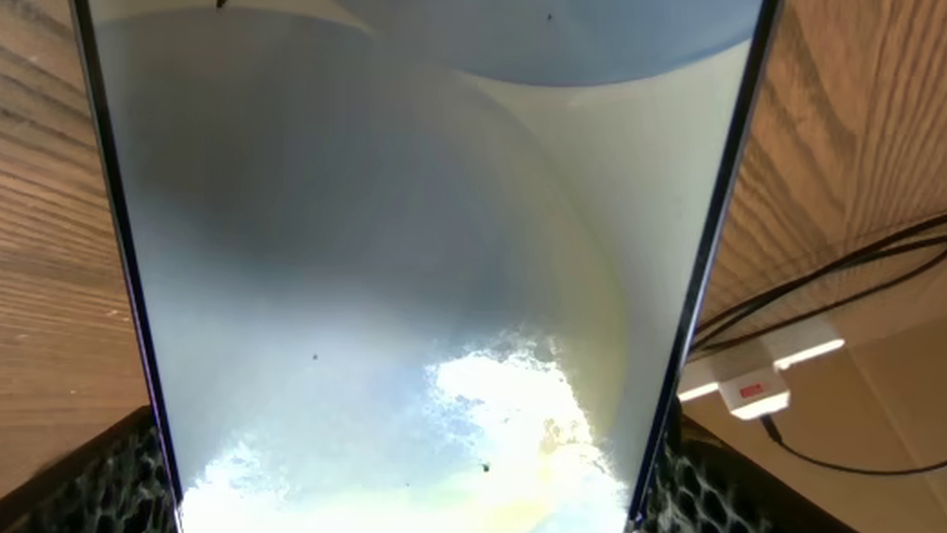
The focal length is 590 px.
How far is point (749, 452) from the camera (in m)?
0.842
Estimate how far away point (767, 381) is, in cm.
49.4
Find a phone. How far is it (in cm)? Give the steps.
Pixel: (420, 230)
Opposite edges: (119, 229), (718, 229)
Size in pixels = 718 - 119 = 599 px
Real size ≈ 7.4 cm
Depth = focal length · real size / size in pixels = 590 · 7.4 / 599 = 7.3 cm
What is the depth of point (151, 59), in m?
0.064
